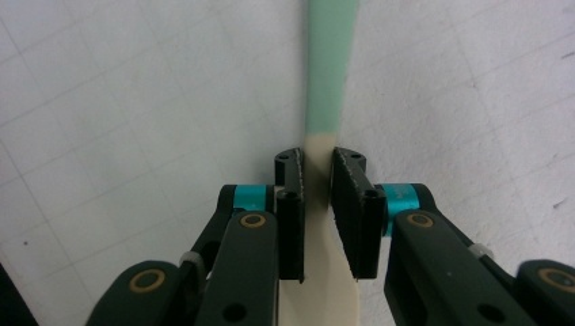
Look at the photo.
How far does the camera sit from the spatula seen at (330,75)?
The distance from the camera to the spatula seen at (330,75) is 4.0 inches.

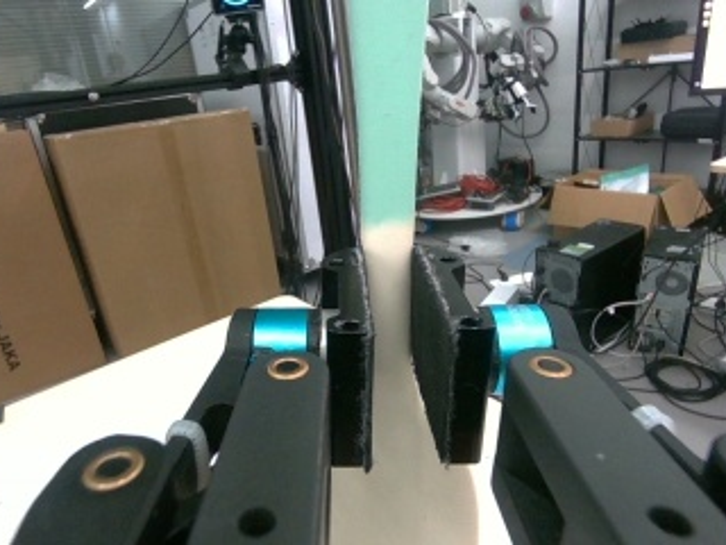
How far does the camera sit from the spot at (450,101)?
The distance from the camera to the spot at (450,101) is 109.8 inches.

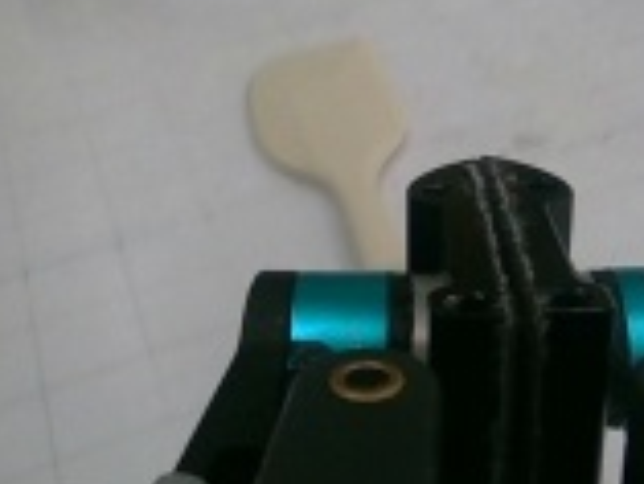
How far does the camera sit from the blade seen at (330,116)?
The distance from the camera to the blade seen at (330,116) is 10.2 inches.

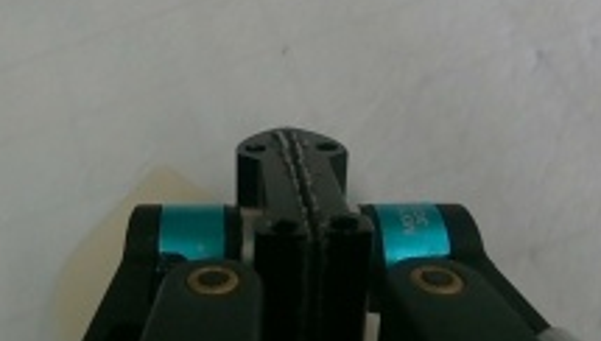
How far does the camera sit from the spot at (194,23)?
The distance from the camera to the spot at (194,23) is 5.4 inches.

